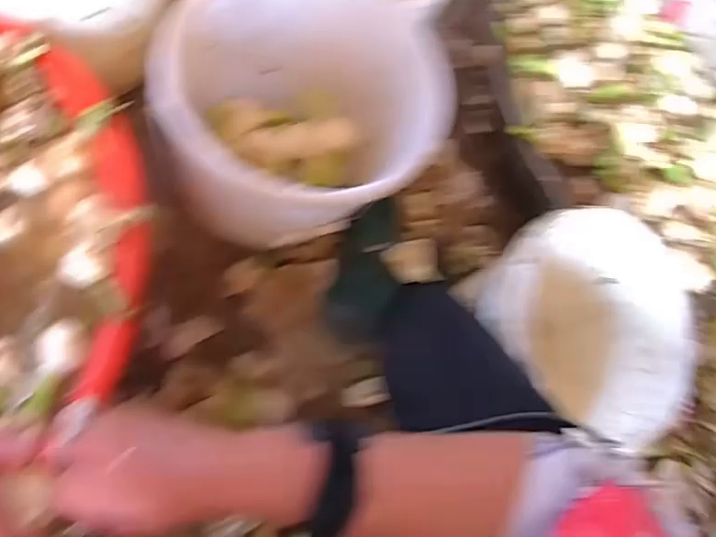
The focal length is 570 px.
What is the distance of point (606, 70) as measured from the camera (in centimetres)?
79.3

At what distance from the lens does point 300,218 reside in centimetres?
56.4

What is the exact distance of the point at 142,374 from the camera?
0.592 m

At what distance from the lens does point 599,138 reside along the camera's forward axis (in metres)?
0.740

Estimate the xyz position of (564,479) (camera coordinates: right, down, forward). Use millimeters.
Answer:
(109, 106, 263)

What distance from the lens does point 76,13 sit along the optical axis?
20.28 inches

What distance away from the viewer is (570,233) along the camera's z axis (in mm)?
680

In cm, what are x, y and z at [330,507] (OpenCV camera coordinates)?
(-0.9, 11.5, 25.8)

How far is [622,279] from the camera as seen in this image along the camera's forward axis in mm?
693

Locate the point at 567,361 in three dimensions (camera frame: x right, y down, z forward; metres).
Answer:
(0.298, 0.129, 0.753)

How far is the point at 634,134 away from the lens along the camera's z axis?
75.2cm

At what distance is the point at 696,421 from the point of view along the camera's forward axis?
0.876m
